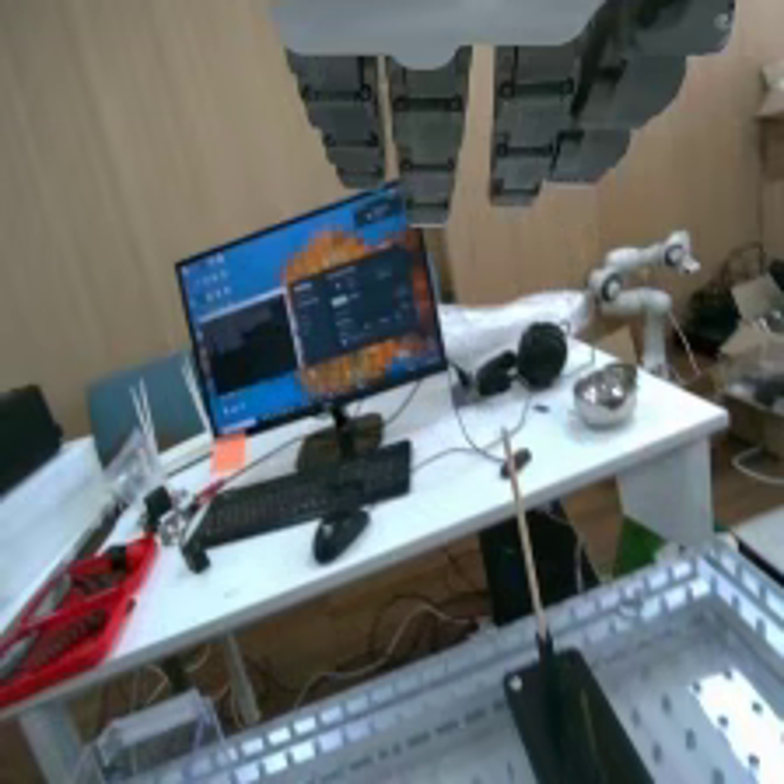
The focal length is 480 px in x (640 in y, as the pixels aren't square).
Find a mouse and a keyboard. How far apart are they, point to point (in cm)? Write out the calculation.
Mouse: at (337, 533), depth ≈ 76.6 cm
Keyboard: at (383, 474), depth ≈ 91.2 cm
Difference across the image ≈ 8.6 cm
Depth difference = 91.2 - 76.6 = 14.6 cm
Distance = √(difference across the image² + depth difference²) = √(8.6² + 14.6²) = 16.9 cm
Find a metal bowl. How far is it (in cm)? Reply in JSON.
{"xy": [607, 397], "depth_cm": 83.7}
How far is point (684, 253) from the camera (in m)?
2.573
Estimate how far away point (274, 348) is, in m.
1.073
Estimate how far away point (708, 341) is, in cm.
274.9
